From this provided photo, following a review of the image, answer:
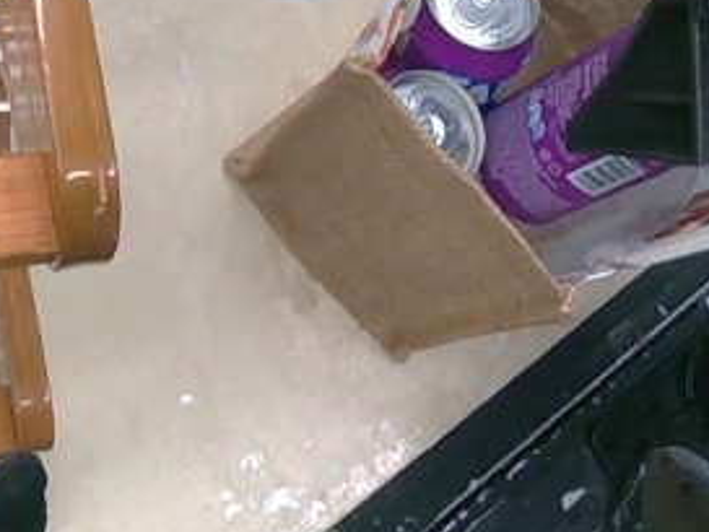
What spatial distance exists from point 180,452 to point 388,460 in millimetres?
112

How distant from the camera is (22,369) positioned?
0.300m

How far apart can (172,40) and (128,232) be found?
0.102m

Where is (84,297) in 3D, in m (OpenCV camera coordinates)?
(-0.127, 0.015, 0.481)

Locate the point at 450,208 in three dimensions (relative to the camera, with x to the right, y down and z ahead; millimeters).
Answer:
(39, -23, 410)

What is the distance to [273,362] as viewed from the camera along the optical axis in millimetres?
515

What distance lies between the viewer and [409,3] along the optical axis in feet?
1.325

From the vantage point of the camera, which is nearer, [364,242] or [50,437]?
[50,437]

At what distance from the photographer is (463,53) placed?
0.448 m

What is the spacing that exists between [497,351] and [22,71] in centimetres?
41.7

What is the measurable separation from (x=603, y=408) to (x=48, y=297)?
32.1 centimetres

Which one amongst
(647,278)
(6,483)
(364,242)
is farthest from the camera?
(647,278)

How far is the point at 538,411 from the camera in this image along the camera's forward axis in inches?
22.74

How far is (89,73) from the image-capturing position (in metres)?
0.184

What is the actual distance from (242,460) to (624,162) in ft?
0.763

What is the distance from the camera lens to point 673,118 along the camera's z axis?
38.9 centimetres

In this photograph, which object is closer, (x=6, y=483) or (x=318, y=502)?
(x=6, y=483)

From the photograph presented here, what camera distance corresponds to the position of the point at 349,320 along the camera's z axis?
53.6cm

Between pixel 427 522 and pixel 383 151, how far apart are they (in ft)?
0.745

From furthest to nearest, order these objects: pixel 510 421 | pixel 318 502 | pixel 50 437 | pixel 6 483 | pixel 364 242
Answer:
pixel 510 421 → pixel 318 502 → pixel 364 242 → pixel 50 437 → pixel 6 483

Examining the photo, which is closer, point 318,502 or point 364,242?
point 364,242

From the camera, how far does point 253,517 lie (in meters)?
0.499

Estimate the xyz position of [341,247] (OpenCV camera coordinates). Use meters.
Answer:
(-0.006, -0.008, 0.490)
